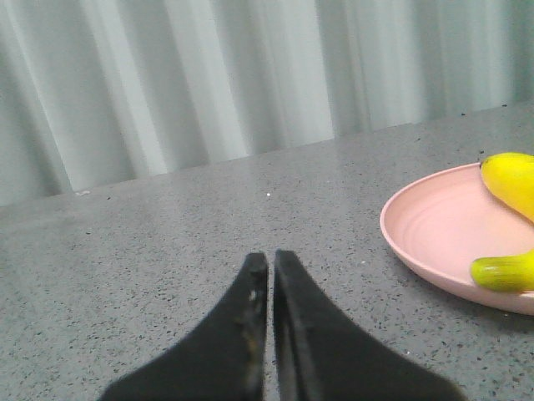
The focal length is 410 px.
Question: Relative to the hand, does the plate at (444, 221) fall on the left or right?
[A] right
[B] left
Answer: A

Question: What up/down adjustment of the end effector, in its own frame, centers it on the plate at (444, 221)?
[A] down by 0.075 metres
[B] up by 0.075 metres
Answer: A

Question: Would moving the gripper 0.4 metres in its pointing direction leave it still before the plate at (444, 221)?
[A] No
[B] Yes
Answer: A

